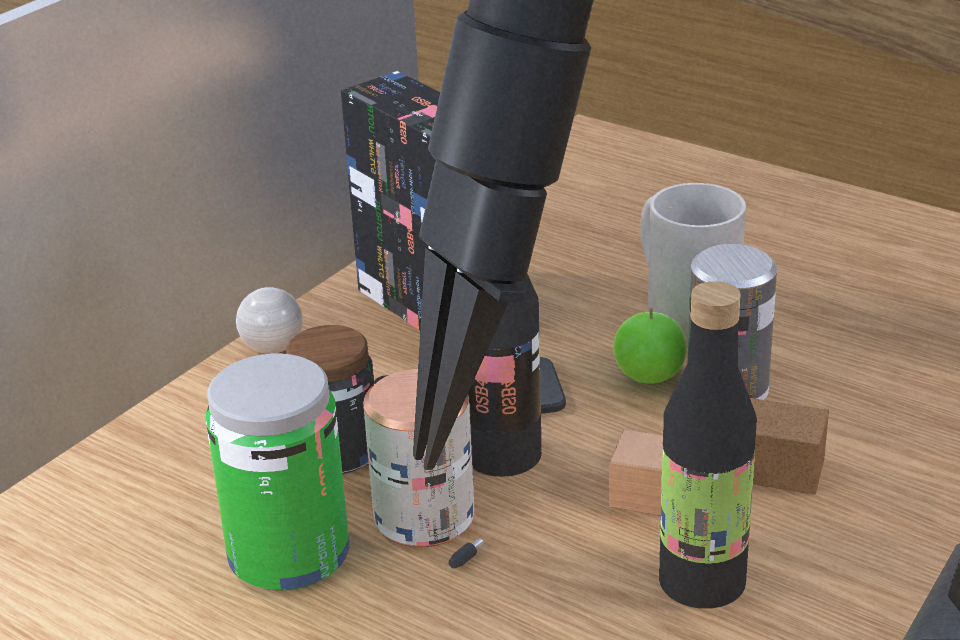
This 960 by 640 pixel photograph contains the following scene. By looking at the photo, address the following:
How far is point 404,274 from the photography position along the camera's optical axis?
1392 mm

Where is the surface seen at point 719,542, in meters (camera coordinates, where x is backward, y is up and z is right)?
(-1.062, -0.147, 0.158)

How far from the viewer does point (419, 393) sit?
0.923 metres

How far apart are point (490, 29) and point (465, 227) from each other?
0.347 feet

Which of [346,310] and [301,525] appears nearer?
[301,525]

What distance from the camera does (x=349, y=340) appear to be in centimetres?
120.9

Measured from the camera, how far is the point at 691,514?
1053mm

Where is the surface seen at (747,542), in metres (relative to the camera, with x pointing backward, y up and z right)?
(-1.085, -0.150, 0.180)

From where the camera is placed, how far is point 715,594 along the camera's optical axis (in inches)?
42.76

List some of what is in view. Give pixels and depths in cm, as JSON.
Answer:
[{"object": "bottle", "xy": [708, 461], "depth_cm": 102.7}, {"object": "cube", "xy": [636, 472], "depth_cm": 116.4}]

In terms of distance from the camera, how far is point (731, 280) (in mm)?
1222

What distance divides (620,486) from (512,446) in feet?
0.296

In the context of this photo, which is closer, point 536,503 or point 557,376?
point 536,503

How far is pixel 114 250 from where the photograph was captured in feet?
5.193

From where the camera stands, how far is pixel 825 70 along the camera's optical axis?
3918 mm

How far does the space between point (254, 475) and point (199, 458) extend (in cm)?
20.7

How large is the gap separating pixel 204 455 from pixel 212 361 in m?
0.136

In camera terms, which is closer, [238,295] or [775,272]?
[775,272]
